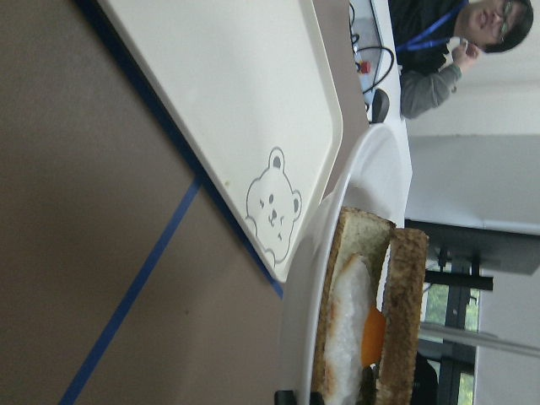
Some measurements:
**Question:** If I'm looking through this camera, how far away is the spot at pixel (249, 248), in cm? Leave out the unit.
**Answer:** 39.1

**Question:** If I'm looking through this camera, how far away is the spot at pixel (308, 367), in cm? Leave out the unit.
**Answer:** 16.2

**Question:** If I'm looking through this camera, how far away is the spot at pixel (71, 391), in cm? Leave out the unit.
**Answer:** 22.7

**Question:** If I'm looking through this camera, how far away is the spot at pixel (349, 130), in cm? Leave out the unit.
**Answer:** 63.3

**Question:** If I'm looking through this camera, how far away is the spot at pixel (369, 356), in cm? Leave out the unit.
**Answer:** 17.5

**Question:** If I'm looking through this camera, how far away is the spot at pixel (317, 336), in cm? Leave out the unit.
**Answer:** 16.8

